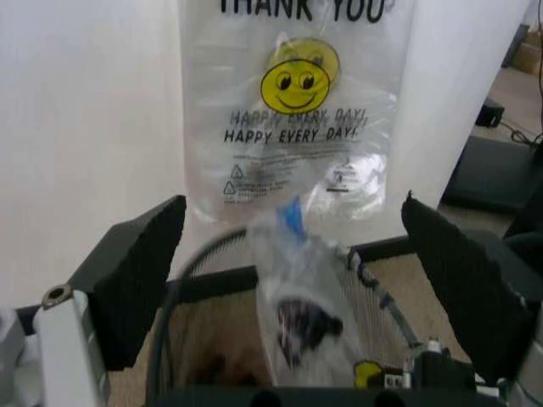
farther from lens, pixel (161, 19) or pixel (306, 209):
pixel (306, 209)
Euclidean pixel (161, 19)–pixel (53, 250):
32.3 cm
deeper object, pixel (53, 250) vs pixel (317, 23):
pixel (53, 250)
